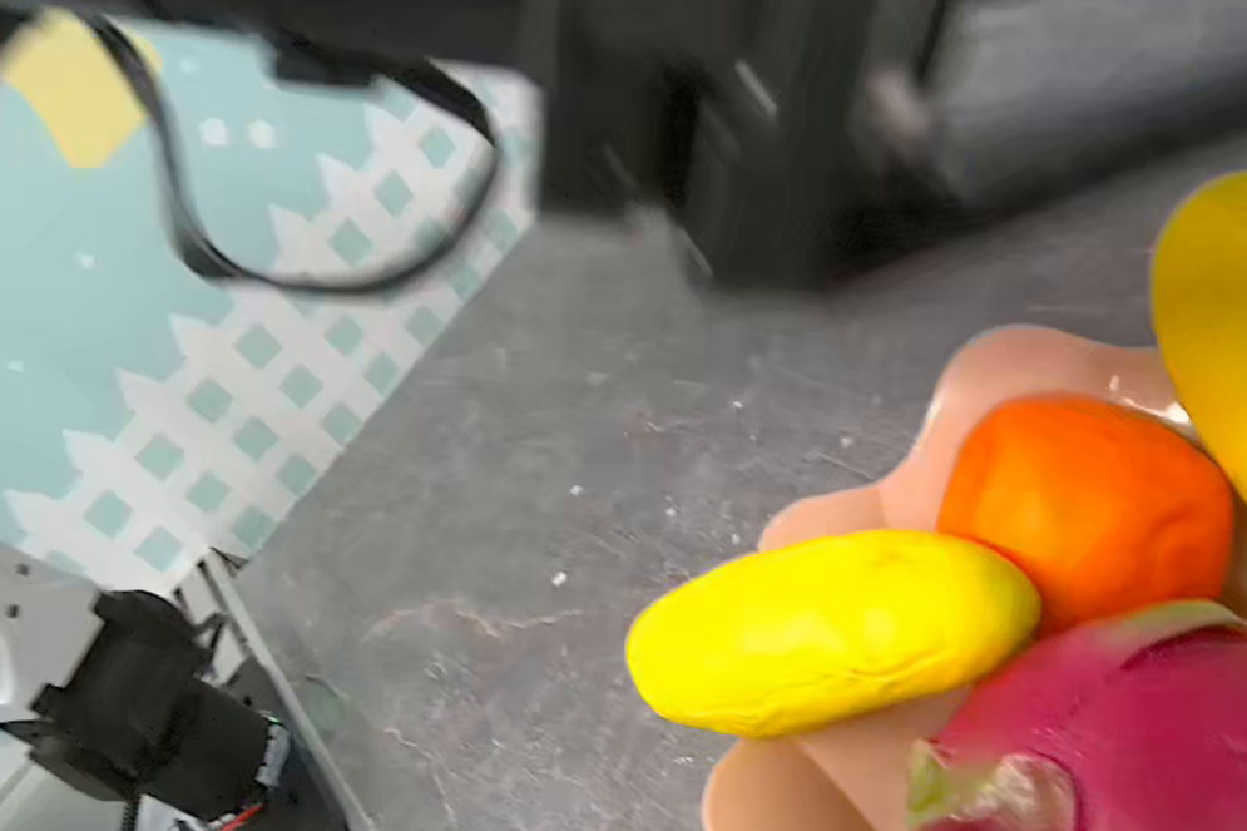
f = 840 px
If you cut the photo in half but wanted to keep the round orange at (1079, 484), which half would you throw away, left or right? Left.
To wedge a folded napkin into the gap between the dragon fruit at (1246, 797) and the yellow mango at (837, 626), which side of the yellow mango should it go against, from the camera's view: right or left? Right.
If you kept only the pixel columns with index below width / 2, would the yellow mango still be visible? No.
Measuring in pixels up from the bottom edge of the photo, is the round orange at (1079, 484) at a lesser height than the dragon fruit at (1246, 797)? No.
